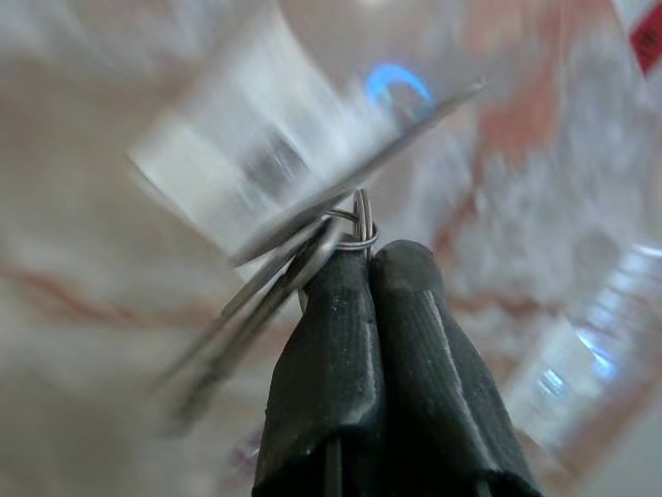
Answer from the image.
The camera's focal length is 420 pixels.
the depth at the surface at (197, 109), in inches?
7.3 inches
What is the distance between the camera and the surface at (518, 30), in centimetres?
24.4 centimetres
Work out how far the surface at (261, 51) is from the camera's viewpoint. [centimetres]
18.9 centimetres
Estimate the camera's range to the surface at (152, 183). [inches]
7.3 inches
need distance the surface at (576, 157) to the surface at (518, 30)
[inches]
4.1 inches
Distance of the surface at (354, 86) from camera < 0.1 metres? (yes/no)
no
